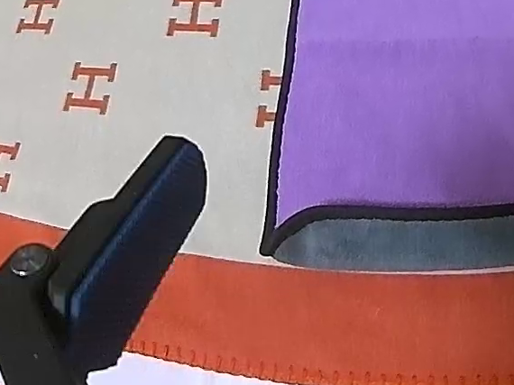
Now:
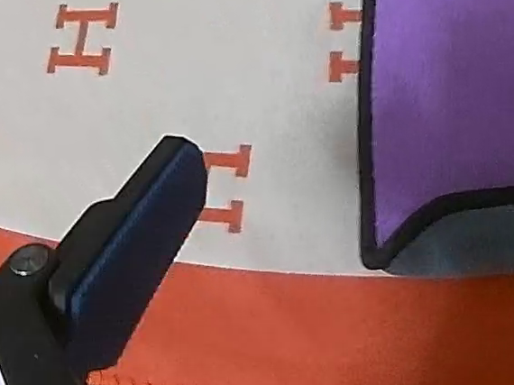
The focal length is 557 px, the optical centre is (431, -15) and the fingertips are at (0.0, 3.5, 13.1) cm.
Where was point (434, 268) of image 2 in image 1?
[313, 261]
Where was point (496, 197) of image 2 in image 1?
[354, 212]
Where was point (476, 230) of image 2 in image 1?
[338, 235]
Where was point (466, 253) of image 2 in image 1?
[334, 252]
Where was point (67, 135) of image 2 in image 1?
[74, 155]
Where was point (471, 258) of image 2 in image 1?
[339, 256]
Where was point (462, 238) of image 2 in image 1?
[329, 240]
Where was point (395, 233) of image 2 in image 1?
[279, 230]
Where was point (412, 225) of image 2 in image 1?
[291, 225]
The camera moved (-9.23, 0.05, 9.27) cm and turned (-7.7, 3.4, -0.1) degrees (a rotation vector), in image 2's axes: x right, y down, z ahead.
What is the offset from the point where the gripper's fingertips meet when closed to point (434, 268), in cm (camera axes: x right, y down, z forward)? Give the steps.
Same point in image 1: (313, 261)
Lens distortion: too large to triangulate
Depth ≈ 21.9 cm
Right of the camera ≈ 0.1 cm
Down from the camera ≈ 12.2 cm
Offset = (right, down, depth) − fingertips = (0.1, 12.2, 21.9) − (0.0, 3.5, 13.1) = (0.1, 8.7, 8.8) cm
If I closed now, would that point be between the fingertips? no
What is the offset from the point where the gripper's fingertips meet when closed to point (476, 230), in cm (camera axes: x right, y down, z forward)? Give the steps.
Same point in image 1: (338, 235)
Lens distortion: too large to triangulate
Depth ≈ 22.2 cm
Right of the camera ≈ 1.9 cm
Down from the camera ≈ 10.5 cm
Offset = (right, down, depth) − fingertips = (1.9, 10.5, 22.2) − (0.0, 3.5, 13.1) = (1.9, 7.0, 9.1) cm
If I closed now, would that point be between the fingertips? no
